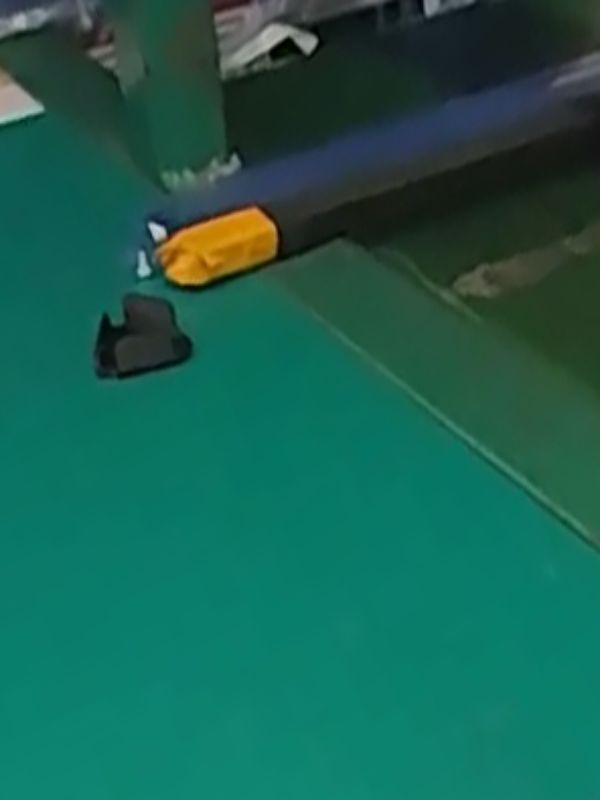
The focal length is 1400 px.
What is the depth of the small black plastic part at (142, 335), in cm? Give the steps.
Opposite edges: (94, 347), (192, 347)
Physical size ≈ 4.0 cm
Size in the image = 192 - 94 = 98 px
Depth = focal length × physical size / size in the image = 1400 × 4.0 / 98 = 57.1 cm
